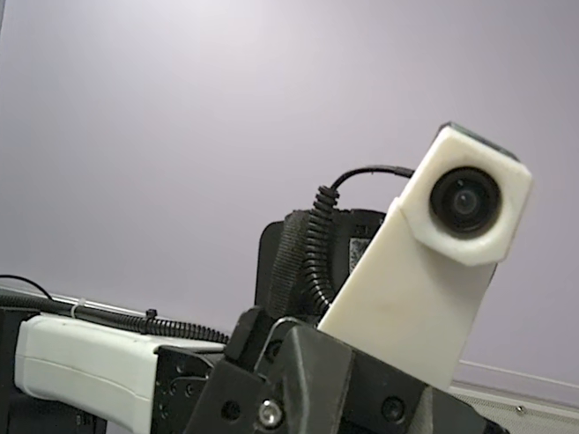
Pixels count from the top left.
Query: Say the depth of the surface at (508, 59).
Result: Maybe 0.741 m.
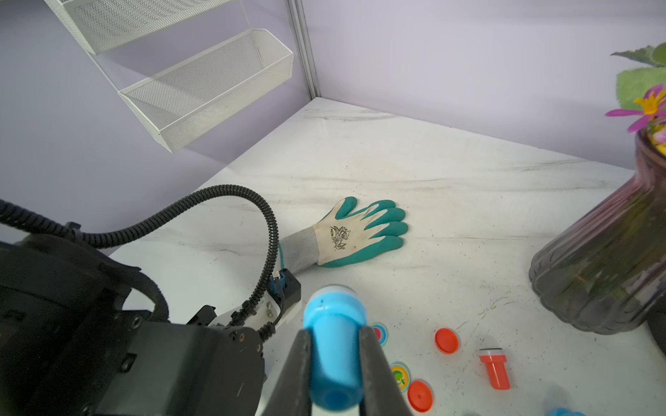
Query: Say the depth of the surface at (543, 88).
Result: Maybe 0.432 m.
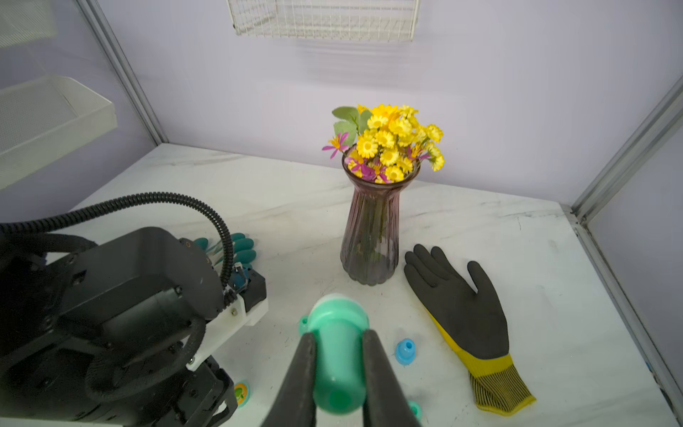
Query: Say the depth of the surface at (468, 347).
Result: Maybe 0.334 m.
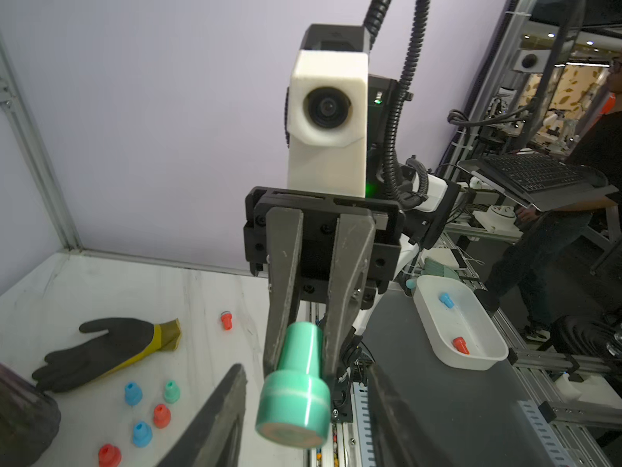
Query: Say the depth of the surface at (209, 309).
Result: Maybe 0.659 m.
